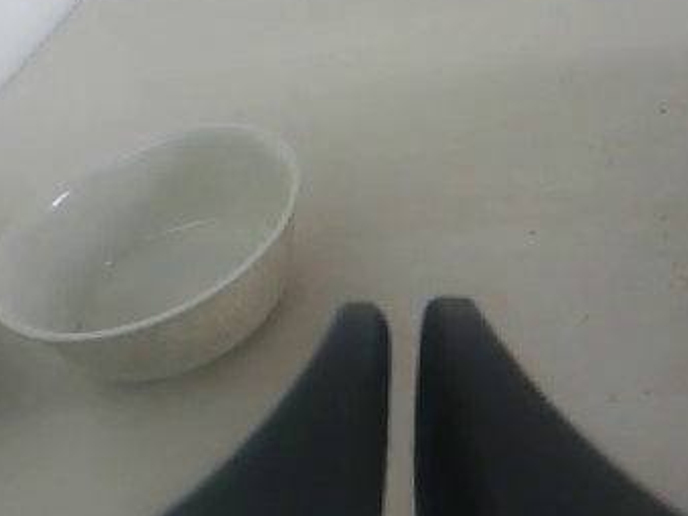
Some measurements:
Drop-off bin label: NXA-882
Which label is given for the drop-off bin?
NXA-882

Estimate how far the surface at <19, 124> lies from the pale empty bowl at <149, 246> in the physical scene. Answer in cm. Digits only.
22.3

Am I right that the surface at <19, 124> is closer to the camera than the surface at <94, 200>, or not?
No.

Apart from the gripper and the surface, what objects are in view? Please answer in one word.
Bowl

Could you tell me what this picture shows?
A pale bowl sits on a light, speckled surface, with two dark gripper fingers reaching in from the bottom edge.

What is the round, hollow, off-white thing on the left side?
It is a bowl.

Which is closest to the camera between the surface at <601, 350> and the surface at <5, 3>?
surface at <601, 350>

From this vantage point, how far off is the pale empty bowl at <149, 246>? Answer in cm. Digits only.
46.4

